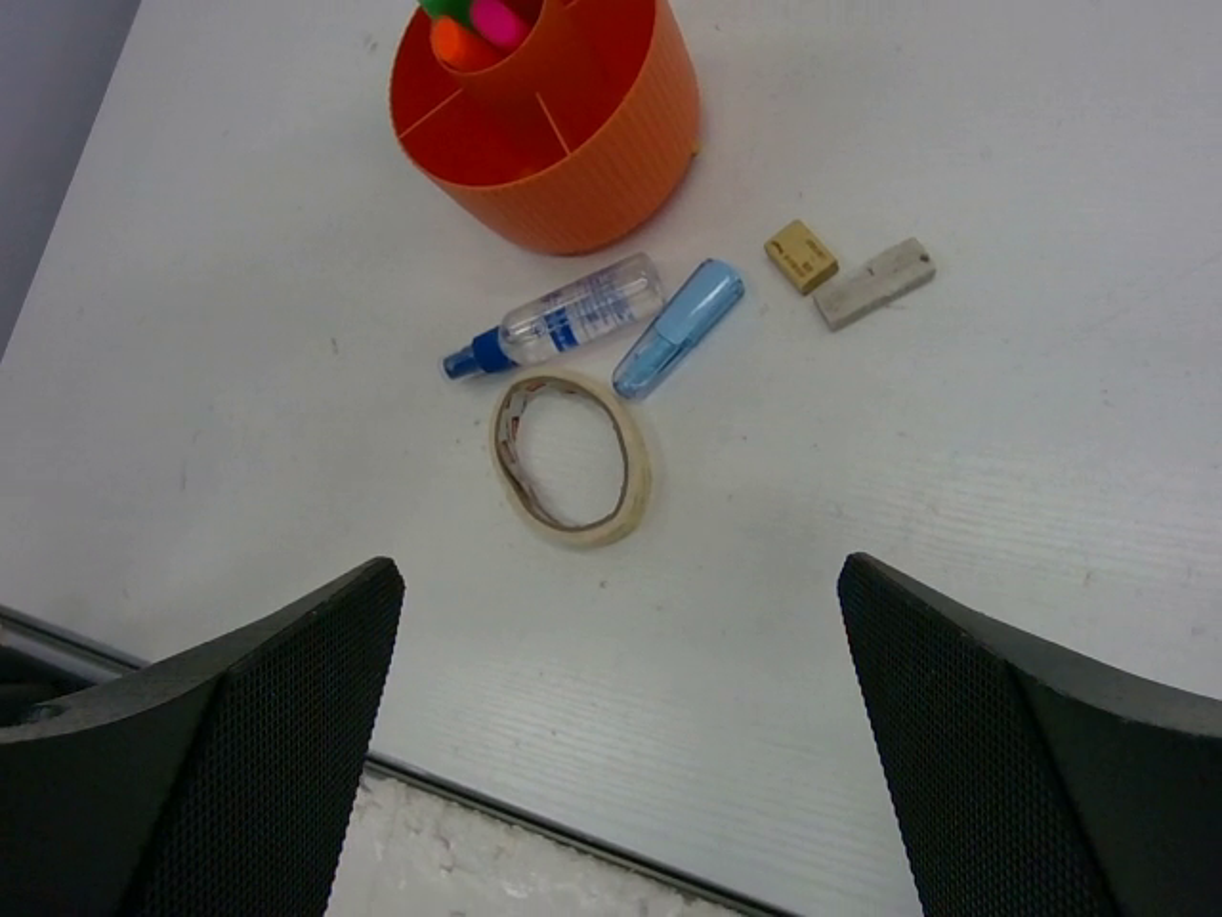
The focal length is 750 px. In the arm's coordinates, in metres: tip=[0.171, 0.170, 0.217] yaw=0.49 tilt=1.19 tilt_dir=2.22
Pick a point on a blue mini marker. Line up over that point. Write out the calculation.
Blue mini marker: pixel (715, 287)
Where the gripper would land: (802, 631)
Gap right in the picture ≈ -0.030 m
Gap up in the picture ≈ 0.169 m
Picture right, in the arm's axes = (cos(yaw), sin(yaw)) = (cos(0.49), sin(0.49)) = (0.882, 0.471)
Picture up, in the arm's axes = (-sin(yaw), cos(yaw)) = (-0.471, 0.882)
Move = gap right * picture right + gap up * picture up = -0.030 * (0.882, 0.471) + 0.169 * (-0.471, 0.882) = (-0.106, 0.135) m
New position = tip + move = (0.171, 0.170) + (-0.106, 0.135) = (0.065, 0.305) m
Distance to move = sqrt((-0.106)^2 + 0.135^2) = 0.172 m
Lined up already (within 0.02 m)? 0.172 >= 0.02, so no
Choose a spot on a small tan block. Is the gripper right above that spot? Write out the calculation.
Small tan block: pixel (795, 249)
Where the gripper would land: (802, 631)
Gap right in the picture ≈ 0.010 m
Gap up in the picture ≈ 0.183 m
Picture right, in the arm's axes = (cos(yaw), sin(yaw)) = (cos(0.49), sin(0.49)) = (0.882, 0.471)
Picture up, in the arm's axes = (-sin(yaw), cos(yaw)) = (-0.471, 0.882)
Move = gap right * picture right + gap up * picture up = 0.010 * (0.882, 0.471) + 0.183 * (-0.471, 0.882) = (-0.077, 0.166) m
New position = tip + move = (0.171, 0.170) + (-0.077, 0.166) = (0.094, 0.336) m
Distance to move = sqrt((-0.077)^2 + 0.166^2) = 0.183 m
Lined up (within 0.02 m)? 0.183 >= 0.02, so no
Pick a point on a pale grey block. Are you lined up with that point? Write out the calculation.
Pale grey block: pixel (902, 268)
Where the gripper would land: (802, 631)
Gap right in the picture ≈ 0.058 m
Gap up in the picture ≈ 0.163 m
Picture right, in the arm's axes = (cos(yaw), sin(yaw)) = (cos(0.49), sin(0.49)) = (0.882, 0.471)
Picture up, in the arm's axes = (-sin(yaw), cos(yaw)) = (-0.471, 0.882)
Move = gap right * picture right + gap up * picture up = 0.058 * (0.882, 0.471) + 0.163 * (-0.471, 0.882) = (-0.026, 0.171) m
New position = tip + move = (0.171, 0.170) + (-0.026, 0.171) = (0.145, 0.341) m
Distance to move = sqrt((-0.026)^2 + 0.171^2) = 0.173 m
Lined up (within 0.02 m)? 0.173 >= 0.02, so no
